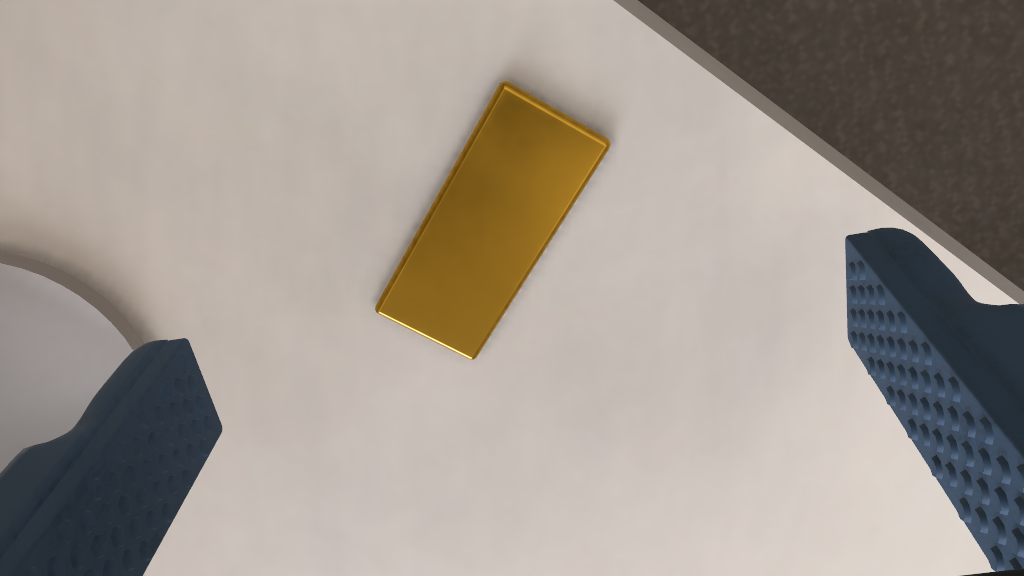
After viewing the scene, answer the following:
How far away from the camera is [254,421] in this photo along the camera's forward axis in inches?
8.51

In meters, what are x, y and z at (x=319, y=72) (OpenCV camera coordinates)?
(-0.039, -0.043, 0.179)

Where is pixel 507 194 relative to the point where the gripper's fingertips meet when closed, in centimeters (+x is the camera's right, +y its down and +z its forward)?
(-0.1, -2.8, 3.3)

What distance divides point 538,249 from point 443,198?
0.023m

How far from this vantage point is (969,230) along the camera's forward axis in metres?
0.972

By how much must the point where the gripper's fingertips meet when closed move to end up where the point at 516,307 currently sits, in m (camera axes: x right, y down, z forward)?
(0.001, -0.004, 0.048)

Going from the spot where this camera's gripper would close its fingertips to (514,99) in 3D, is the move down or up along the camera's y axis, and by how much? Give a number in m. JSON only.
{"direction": "up", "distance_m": 0.046}

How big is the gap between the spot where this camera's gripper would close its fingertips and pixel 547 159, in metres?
0.046

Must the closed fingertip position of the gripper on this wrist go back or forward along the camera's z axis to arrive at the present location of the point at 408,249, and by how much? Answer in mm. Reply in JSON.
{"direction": "forward", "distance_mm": 40}

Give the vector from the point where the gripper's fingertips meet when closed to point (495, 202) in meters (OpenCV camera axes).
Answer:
(-0.004, -0.026, 0.034)

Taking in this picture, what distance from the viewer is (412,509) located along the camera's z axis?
0.226 metres

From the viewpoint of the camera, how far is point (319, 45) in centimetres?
17.6

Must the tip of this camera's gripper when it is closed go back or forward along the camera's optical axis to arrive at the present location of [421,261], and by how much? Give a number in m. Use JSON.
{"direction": "forward", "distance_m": 0.040}

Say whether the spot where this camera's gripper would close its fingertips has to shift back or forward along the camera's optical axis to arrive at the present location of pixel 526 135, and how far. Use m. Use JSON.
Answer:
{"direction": "forward", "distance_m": 0.027}

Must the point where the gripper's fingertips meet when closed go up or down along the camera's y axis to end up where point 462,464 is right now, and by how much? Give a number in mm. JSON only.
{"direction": "down", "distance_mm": 35}

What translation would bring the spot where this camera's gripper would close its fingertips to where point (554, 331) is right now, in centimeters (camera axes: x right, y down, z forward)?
(0.9, 0.1, 5.0)

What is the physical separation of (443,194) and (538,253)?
0.079ft

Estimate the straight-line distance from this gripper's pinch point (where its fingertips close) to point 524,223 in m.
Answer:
0.042

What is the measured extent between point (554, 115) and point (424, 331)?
0.187 ft

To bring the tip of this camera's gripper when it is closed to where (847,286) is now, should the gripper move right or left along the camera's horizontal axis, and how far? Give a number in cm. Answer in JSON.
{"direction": "right", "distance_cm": 5.5}
